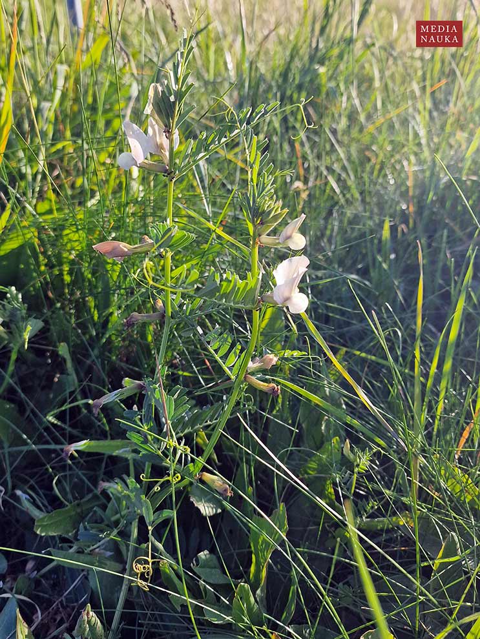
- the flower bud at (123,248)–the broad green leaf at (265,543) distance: 15.6 cm.
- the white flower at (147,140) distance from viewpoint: 39.1 cm.
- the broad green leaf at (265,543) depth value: 42.8 cm.
